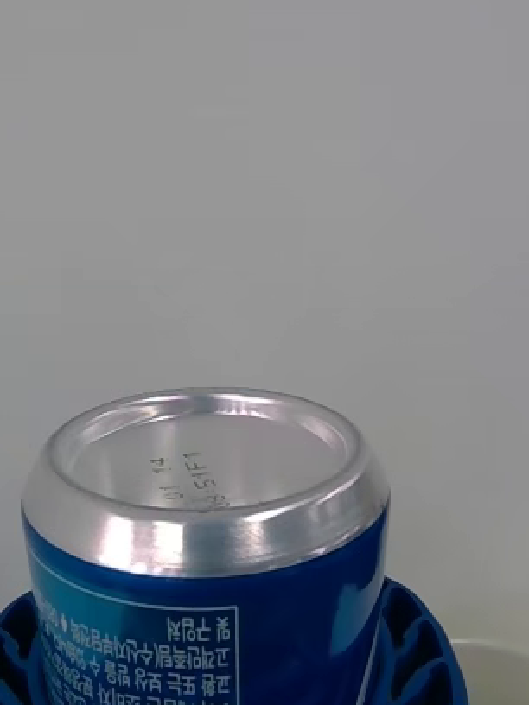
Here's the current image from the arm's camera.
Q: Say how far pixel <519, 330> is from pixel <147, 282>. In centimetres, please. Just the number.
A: 21.9
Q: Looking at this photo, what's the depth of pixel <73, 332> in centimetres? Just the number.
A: 21.7
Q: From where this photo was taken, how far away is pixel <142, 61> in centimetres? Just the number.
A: 21.0
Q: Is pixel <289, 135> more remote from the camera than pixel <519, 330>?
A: No.
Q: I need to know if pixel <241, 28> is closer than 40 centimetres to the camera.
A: Yes.
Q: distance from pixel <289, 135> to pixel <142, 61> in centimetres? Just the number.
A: 6.2
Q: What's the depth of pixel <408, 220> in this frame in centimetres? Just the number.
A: 29.5
